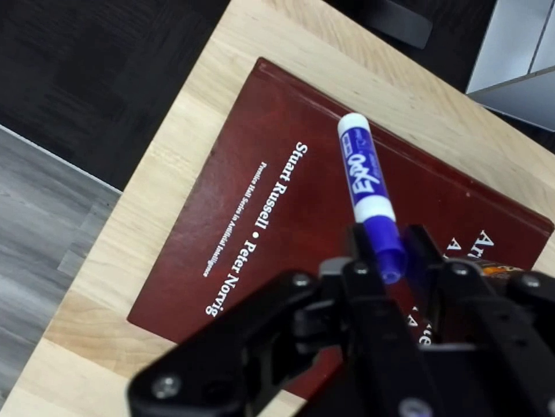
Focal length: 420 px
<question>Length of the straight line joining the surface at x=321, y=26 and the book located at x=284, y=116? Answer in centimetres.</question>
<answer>8.4 centimetres</answer>
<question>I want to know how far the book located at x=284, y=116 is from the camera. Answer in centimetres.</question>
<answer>28.0 centimetres</answer>
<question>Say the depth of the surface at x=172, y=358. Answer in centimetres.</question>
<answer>9.1 centimetres</answer>
